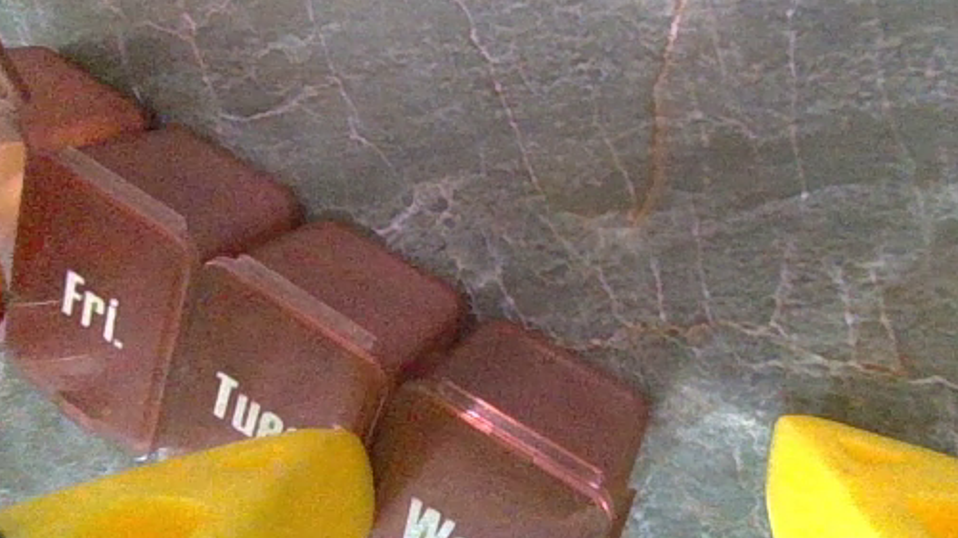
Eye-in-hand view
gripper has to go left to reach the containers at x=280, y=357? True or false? true
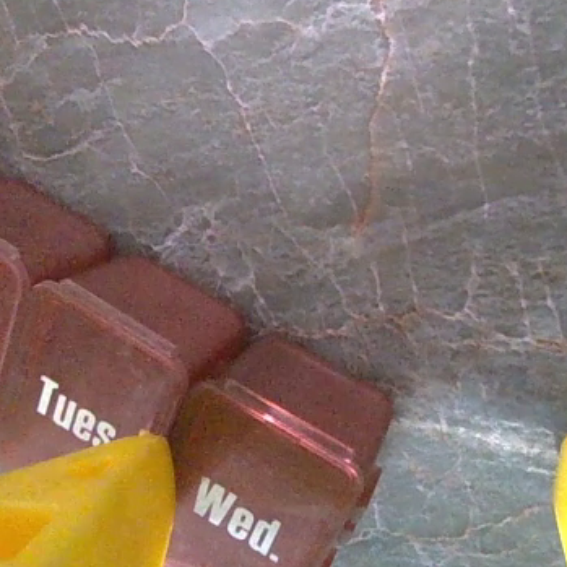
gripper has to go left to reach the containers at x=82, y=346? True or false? true
